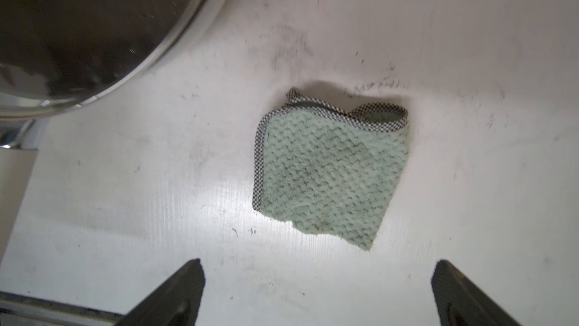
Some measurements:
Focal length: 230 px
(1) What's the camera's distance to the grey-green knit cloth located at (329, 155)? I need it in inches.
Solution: About 8.9 inches.
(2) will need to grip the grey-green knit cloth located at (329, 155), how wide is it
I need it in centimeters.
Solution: About 14.9 centimeters.
